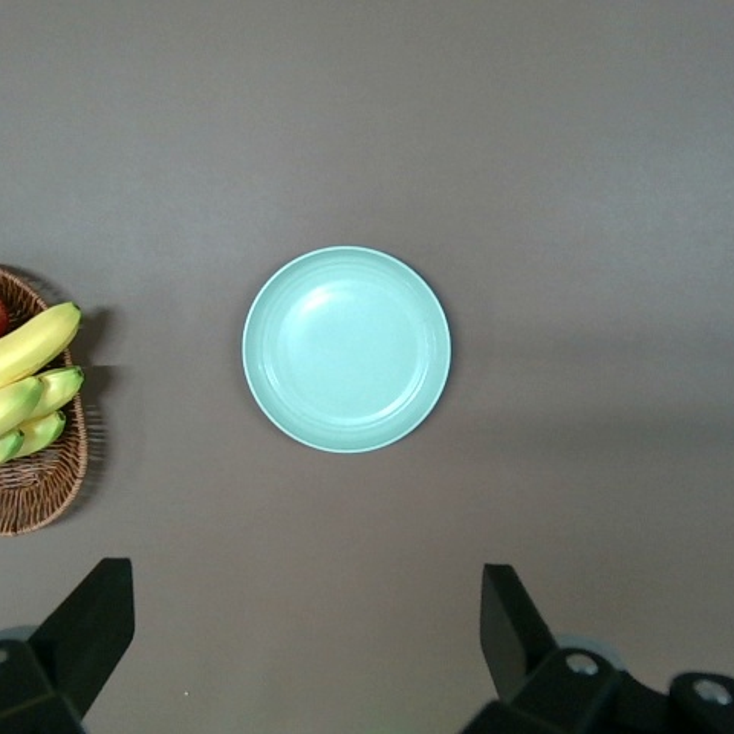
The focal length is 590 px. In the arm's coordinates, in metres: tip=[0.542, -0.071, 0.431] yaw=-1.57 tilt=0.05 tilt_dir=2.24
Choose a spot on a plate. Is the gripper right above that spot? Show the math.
Plate: at (346, 335)
Spot straight below the gripper: (353, 384)
Gap right in the image ≈ -0.006 m
Gap up in the image ≈ 0.048 m
Image right, in the arm's axes = (cos(yaw), sin(yaw)) = (cos(-1.57), sin(-1.57)) = (0.001, -1.000)
Image up, in the arm's axes = (-sin(yaw), cos(yaw)) = (1.000, 0.001)
Move = gap right * image right + gap up * image up = -0.006 * (0.001, -1.000) + 0.048 * (1.000, 0.001) = (0.048, 0.006) m
Goal = tip + move = (0.542, -0.071) + (0.048, 0.006) = (0.590, -0.065) m
Length of the move = sqrt(0.048^2 + 0.006^2) = 0.048 m
Lined up (within 0.02 m)? 0.048 >= 0.02, so no
